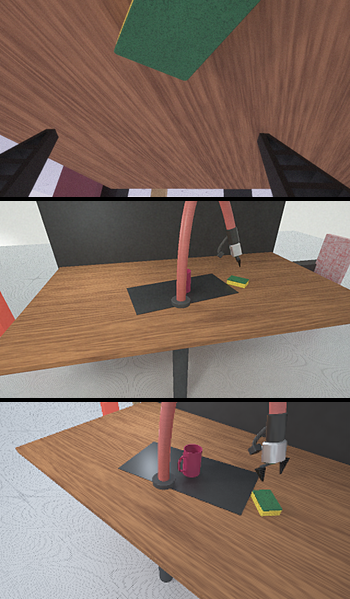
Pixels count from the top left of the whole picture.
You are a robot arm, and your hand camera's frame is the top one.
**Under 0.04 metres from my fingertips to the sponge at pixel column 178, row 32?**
No.

